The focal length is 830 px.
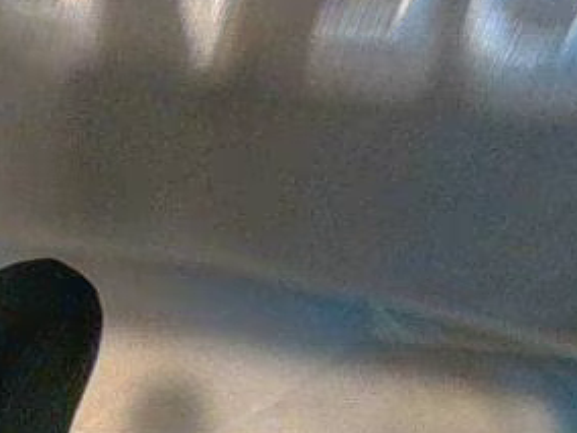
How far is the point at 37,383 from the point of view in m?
0.079

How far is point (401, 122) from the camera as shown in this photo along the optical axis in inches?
3.52

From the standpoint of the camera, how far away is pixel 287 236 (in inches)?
4.00

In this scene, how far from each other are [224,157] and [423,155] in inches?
0.88

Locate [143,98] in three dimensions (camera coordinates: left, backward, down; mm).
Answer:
(16, -92, -13)

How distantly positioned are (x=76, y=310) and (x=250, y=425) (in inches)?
2.97

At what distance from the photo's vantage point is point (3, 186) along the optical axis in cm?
10.3

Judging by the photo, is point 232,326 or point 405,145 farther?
point 232,326

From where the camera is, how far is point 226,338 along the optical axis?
16.6 cm

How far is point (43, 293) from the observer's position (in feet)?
0.288

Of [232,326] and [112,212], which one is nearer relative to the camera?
[112,212]

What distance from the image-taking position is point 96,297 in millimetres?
95

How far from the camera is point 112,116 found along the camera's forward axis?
0.307 ft

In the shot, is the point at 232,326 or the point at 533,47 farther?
the point at 232,326

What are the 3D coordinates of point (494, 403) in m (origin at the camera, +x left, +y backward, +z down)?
(-0.038, -0.151, 0.034)

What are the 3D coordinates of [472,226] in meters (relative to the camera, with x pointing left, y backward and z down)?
(-0.022, -0.097, 0.001)

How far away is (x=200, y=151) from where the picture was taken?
0.311 ft

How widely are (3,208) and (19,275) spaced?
1.9cm

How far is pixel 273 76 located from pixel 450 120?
0.019 meters

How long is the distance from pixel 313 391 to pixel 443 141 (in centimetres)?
8.0

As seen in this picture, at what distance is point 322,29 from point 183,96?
0.055 feet
